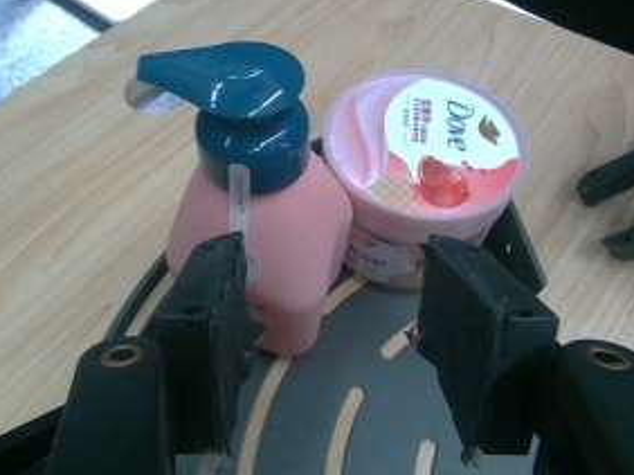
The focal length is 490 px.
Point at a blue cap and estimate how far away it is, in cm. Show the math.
Pixel: (239, 79)
Edges: (219, 46), (227, 172)
Apparent size = sqrt((227 - 219)^2 + (172 - 46)^2) = 126 px
Actual size: about 3.7 cm
Depth = focal length * actual size / apparent size = 490 * 3.7 / 126 = 14.4 cm
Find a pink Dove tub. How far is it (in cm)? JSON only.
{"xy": [423, 140], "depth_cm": 23.1}
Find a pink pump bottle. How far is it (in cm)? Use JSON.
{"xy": [264, 192], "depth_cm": 16.2}
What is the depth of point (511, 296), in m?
0.08
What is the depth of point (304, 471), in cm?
22.3
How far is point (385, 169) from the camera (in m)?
0.22
